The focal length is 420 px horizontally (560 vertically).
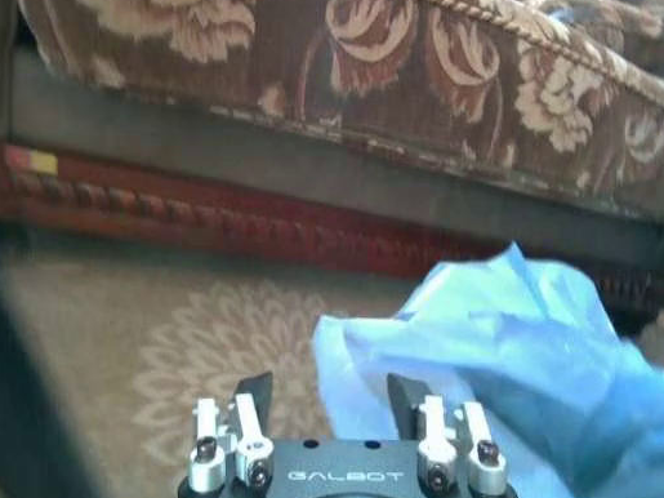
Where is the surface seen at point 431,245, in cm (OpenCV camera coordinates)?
(19.0, -0.5, 81.9)

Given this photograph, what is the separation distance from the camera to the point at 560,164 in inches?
29.11

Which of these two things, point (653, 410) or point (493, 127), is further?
point (493, 127)

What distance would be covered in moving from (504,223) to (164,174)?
2.177 feet

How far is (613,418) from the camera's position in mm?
280

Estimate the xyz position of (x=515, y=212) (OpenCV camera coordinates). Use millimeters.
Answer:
(374, -56, 879)

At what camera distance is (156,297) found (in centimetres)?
66.2

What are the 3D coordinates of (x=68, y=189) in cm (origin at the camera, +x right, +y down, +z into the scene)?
(-36.2, -6.2, 55.7)

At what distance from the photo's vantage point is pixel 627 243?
3.435 ft

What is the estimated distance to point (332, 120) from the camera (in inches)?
22.50

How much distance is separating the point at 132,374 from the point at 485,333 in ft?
1.49

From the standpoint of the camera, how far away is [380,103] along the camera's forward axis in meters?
0.59

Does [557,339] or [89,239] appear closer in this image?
[557,339]

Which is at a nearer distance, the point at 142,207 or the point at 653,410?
the point at 653,410

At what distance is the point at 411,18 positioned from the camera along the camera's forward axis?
1.896 ft

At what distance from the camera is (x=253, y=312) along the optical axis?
0.71 m

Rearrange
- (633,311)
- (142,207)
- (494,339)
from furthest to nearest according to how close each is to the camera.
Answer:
(633,311)
(142,207)
(494,339)

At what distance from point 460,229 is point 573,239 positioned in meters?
0.32

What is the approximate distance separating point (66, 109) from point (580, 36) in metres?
0.82

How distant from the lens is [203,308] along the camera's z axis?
0.68 metres

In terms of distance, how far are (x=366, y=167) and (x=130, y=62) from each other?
1.267ft

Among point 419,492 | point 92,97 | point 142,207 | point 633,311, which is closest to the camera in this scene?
point 419,492

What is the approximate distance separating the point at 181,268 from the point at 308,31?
0.39 meters
